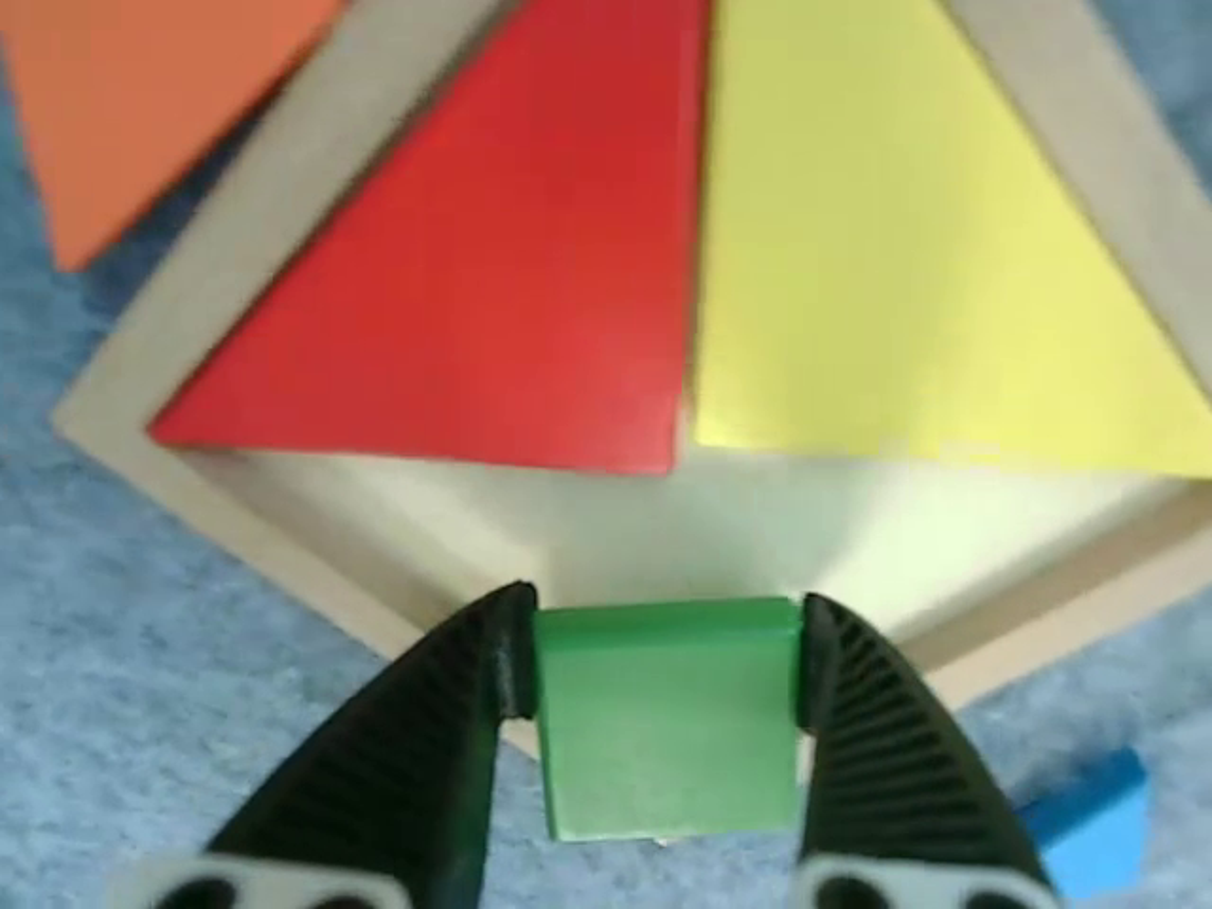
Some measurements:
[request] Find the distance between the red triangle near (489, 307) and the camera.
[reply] 4 in
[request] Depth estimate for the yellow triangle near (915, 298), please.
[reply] 4 in
